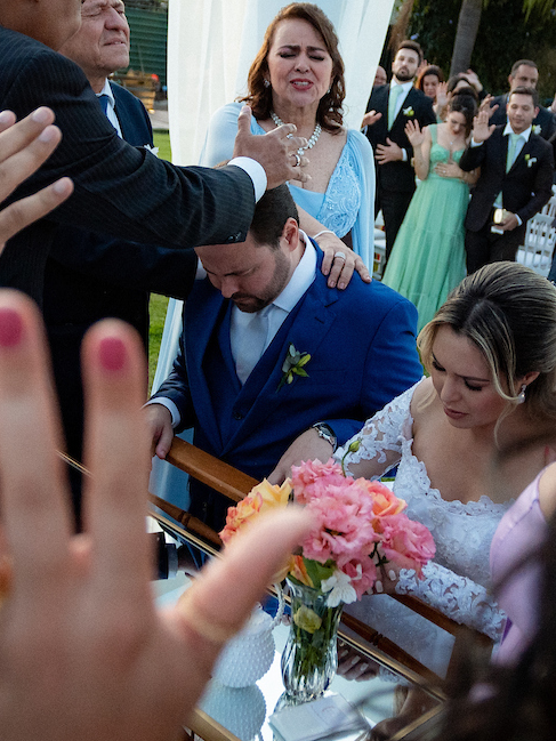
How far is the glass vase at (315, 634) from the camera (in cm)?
196.2
